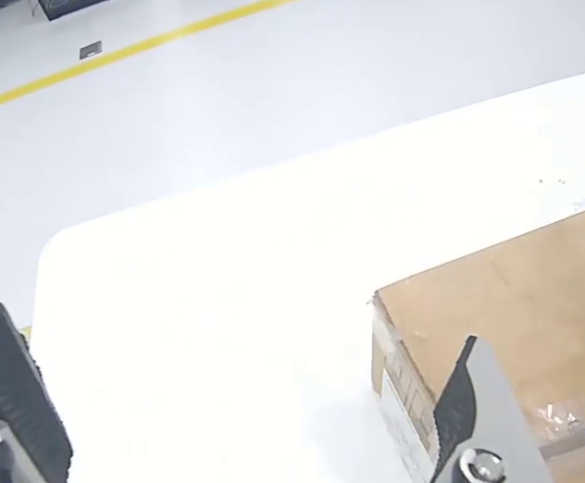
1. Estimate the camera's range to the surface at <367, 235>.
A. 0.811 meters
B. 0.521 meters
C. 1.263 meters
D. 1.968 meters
B
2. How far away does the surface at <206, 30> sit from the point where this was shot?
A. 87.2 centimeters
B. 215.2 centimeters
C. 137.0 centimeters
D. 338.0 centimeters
B
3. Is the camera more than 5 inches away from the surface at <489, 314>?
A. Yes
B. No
A
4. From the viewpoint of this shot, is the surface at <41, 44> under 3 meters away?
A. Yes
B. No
A
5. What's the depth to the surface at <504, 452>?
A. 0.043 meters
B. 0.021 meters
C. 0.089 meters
C
